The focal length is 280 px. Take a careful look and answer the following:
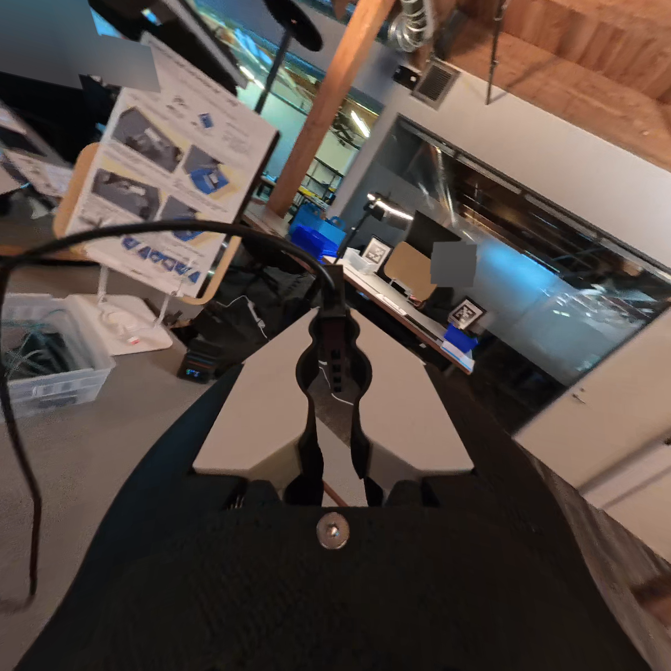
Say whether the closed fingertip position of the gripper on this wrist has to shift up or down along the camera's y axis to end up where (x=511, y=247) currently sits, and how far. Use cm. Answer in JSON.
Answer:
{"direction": "up", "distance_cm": 104.3}

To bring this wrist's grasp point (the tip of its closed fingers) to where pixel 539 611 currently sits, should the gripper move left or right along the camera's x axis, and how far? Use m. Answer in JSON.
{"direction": "right", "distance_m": 0.030}

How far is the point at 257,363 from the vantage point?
0.096 meters

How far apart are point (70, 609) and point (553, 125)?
436.9cm

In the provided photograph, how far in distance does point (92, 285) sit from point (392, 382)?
38.65 inches

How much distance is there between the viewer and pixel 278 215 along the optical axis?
3.064 metres

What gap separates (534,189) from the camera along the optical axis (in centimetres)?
314.6

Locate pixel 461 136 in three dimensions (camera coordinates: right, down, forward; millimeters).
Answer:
(1490, -2359, 3330)

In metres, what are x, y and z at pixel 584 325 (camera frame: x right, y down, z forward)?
(2.851, -0.114, 3.224)

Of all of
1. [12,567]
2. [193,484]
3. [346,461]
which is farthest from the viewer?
[346,461]

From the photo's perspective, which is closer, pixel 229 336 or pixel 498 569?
pixel 498 569

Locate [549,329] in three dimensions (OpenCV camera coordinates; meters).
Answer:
(2.556, -0.073, 3.366)

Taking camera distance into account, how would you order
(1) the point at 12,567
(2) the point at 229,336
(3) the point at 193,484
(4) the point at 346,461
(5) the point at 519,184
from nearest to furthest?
(3) the point at 193,484 < (1) the point at 12,567 < (4) the point at 346,461 < (2) the point at 229,336 < (5) the point at 519,184

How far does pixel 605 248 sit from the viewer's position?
3.037m

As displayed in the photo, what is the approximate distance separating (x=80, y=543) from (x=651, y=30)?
350.1cm

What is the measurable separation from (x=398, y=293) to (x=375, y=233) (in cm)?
183.3

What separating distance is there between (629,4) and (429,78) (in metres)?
1.974

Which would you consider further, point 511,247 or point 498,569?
point 511,247

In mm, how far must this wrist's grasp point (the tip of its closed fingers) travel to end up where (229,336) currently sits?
793

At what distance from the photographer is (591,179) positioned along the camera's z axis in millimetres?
2927

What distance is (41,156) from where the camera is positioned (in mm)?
1086

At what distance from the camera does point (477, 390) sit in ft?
12.569

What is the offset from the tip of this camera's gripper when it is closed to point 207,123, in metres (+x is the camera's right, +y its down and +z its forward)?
(-0.275, -0.441, 0.451)

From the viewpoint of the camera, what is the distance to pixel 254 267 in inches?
118.74

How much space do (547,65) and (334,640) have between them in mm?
4481

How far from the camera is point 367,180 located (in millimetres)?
3950
